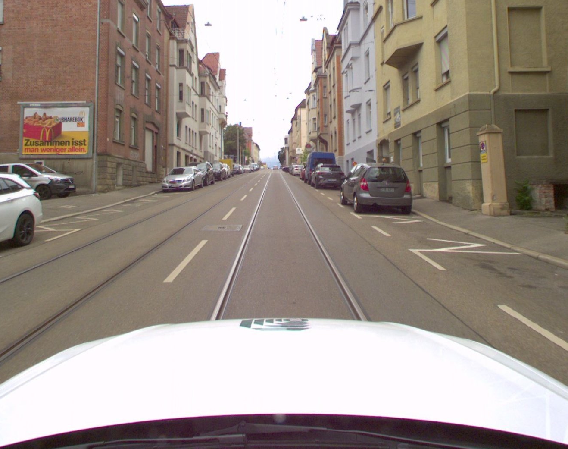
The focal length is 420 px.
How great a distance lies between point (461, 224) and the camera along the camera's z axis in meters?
10.8

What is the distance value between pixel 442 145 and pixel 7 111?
71.4 feet

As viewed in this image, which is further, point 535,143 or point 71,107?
point 71,107

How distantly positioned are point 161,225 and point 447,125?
10.7 m

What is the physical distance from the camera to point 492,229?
32.4 feet

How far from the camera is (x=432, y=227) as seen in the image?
10.7 meters

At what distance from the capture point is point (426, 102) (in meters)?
16.3

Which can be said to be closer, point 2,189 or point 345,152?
point 2,189

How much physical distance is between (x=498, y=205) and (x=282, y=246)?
7220 mm

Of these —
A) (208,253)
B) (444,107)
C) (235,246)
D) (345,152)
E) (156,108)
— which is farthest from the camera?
(345,152)

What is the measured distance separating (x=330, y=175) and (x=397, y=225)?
14.3 metres

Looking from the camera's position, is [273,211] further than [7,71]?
No

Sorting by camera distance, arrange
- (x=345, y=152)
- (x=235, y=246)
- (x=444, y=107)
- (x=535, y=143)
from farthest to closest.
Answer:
(x=345, y=152) > (x=444, y=107) > (x=535, y=143) > (x=235, y=246)

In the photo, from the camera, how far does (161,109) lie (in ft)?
105

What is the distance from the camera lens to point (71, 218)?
1258 centimetres

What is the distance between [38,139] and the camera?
70.3ft

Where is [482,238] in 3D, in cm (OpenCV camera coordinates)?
(417, 24, 915)

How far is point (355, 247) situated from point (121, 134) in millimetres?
20210

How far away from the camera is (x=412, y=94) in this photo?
58.6 ft

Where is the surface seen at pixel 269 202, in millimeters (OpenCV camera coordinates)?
(-588, -869, 16189)

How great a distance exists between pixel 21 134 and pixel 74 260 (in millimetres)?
18873

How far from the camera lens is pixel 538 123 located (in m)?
12.9

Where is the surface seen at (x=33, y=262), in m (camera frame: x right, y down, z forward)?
(-3.97, 0.57, 6.61)
